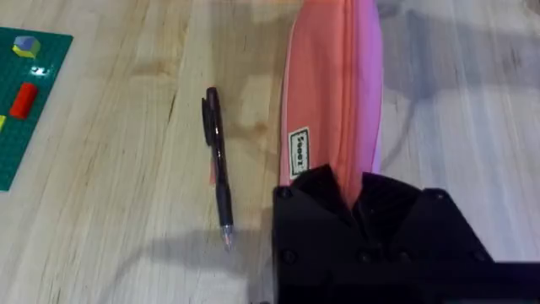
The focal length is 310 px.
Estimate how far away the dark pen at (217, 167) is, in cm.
27.5
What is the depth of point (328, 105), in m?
0.196
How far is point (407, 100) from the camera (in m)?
0.296
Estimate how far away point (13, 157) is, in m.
0.265
